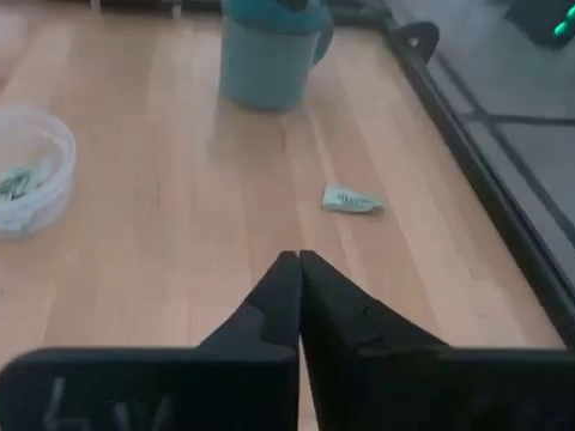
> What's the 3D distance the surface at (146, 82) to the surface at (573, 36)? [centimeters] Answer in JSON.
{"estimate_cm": 349.8}
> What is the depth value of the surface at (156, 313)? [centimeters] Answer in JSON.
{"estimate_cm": 26.6}
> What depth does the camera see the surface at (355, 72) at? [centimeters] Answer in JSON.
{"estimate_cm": 52.0}
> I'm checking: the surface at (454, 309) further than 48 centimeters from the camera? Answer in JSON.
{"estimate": false}
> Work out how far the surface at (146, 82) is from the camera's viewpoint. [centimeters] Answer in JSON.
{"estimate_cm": 42.5}
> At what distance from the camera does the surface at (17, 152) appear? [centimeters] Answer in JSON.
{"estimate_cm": 30.7}
